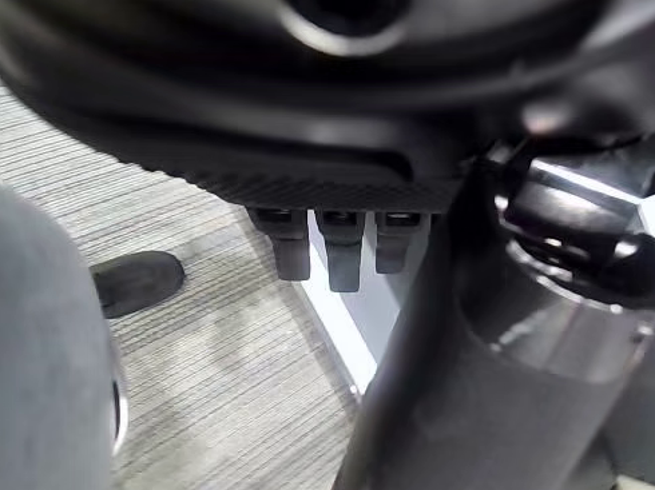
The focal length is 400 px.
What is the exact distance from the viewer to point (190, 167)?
73 mm

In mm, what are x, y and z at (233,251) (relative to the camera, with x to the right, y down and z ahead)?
(-136, 12, 628)

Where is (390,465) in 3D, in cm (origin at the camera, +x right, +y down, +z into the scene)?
(1.2, 4.1, 7.2)

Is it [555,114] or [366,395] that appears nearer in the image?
[555,114]

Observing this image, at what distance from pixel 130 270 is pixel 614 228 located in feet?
1.867

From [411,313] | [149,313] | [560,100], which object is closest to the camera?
[560,100]

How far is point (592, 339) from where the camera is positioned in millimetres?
52

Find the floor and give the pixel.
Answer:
(225, 374)

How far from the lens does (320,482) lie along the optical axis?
62.4 cm

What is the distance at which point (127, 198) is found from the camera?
0.591 m

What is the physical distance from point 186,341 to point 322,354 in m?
0.202

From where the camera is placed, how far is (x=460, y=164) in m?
0.063

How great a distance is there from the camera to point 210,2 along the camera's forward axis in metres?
0.049

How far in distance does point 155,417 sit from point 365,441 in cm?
56.8

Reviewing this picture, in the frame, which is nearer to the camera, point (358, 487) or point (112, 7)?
point (112, 7)

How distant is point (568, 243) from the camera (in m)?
0.057

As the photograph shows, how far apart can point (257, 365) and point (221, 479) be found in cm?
16.4

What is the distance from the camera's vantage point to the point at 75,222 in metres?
0.567
